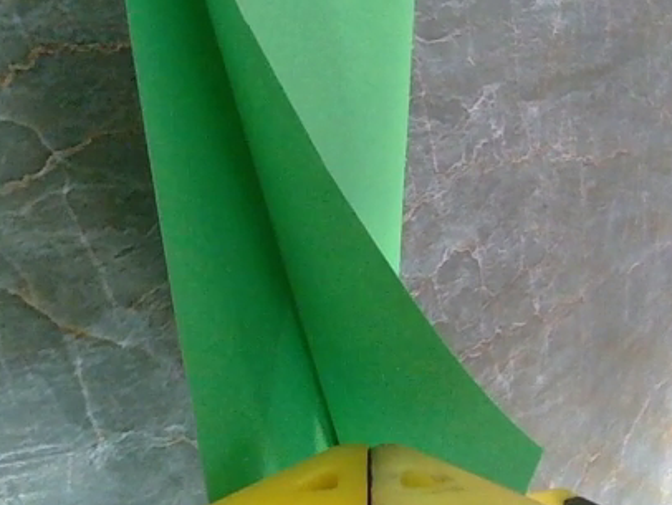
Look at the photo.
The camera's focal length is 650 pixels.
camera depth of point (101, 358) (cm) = 11.9
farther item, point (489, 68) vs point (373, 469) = point (489, 68)
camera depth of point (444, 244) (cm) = 18.5
